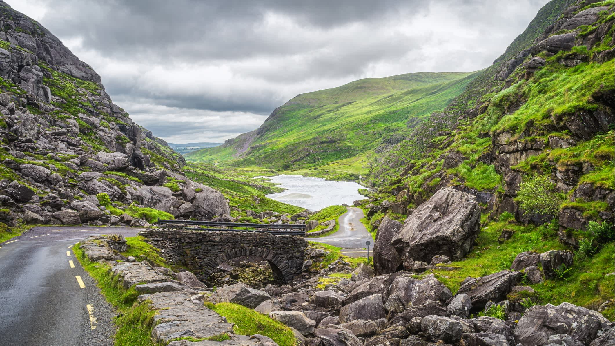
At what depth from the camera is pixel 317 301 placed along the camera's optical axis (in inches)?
785

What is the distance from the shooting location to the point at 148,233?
29969 mm

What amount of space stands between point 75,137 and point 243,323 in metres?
77.3

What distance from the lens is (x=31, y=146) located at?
51719mm

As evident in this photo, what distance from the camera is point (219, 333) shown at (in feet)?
31.8

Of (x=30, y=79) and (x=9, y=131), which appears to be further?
(x=30, y=79)

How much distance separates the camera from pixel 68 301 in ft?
43.5

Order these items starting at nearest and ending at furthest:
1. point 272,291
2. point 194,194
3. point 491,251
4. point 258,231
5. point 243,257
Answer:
point 491,251
point 272,291
point 258,231
point 243,257
point 194,194

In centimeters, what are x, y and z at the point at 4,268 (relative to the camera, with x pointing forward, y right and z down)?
(1806, -1804, 568)

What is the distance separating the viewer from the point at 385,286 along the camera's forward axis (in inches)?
694

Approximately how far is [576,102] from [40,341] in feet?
85.7

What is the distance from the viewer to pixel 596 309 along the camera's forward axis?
9.55 m

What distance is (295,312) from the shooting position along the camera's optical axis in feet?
43.8

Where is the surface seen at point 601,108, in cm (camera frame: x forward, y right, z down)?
(1507, 1460, -321)

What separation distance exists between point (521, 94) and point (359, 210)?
4845 centimetres

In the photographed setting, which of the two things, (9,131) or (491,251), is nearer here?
(491,251)

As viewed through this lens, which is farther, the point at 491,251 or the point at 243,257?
the point at 243,257

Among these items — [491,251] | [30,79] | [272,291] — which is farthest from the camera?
[30,79]

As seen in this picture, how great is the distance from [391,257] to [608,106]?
14.8 metres

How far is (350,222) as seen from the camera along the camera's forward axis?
5853cm

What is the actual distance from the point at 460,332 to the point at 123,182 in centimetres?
5847

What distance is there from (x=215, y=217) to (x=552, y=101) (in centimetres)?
5391

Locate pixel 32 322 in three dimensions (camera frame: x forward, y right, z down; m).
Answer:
(11.20, -10.16, 5.51)
